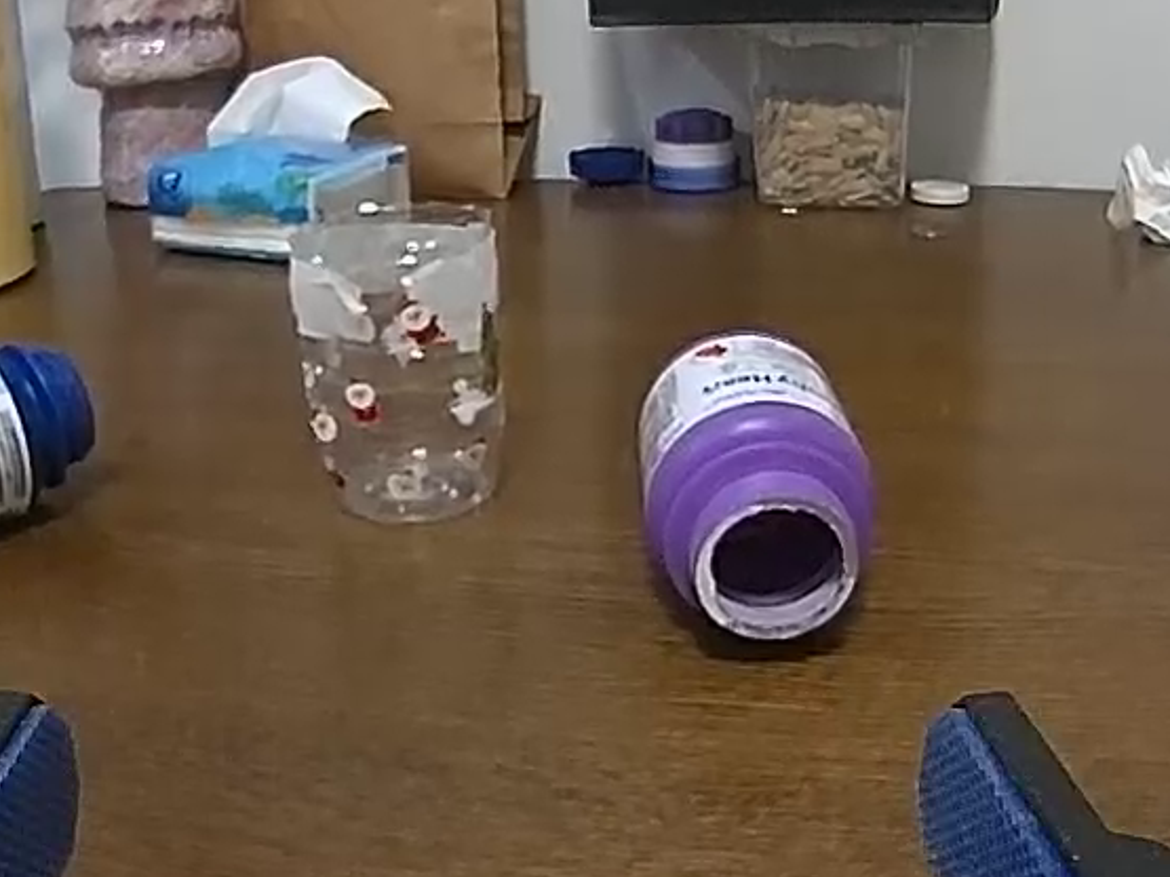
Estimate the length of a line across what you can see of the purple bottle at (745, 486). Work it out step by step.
Physical span ≈ 6.0 cm
Opposite edges: (644, 492), (872, 480)
Apparent span = √((872 - 644)² + (492 - 480)²) = 228 px
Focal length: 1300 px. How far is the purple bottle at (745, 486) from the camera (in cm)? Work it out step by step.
Depth = focal length × physical span / apparent span = 1300 × 6.0 / 228 = 34.2 cm
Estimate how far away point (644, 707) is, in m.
0.320
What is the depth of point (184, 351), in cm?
61.1
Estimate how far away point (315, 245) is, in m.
0.411
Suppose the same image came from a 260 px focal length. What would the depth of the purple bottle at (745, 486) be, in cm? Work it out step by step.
Depth = focal length × physical span / apparent span = 260 × 6.0 / 228 = 6.8 cm
